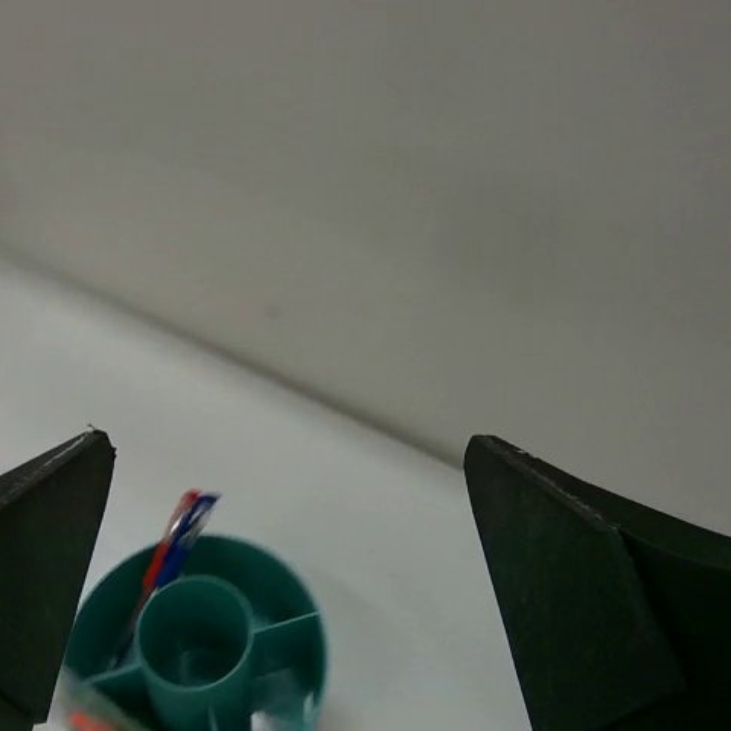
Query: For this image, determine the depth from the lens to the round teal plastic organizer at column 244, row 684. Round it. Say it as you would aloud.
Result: thirty-two centimetres
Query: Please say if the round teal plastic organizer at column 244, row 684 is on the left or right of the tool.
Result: left
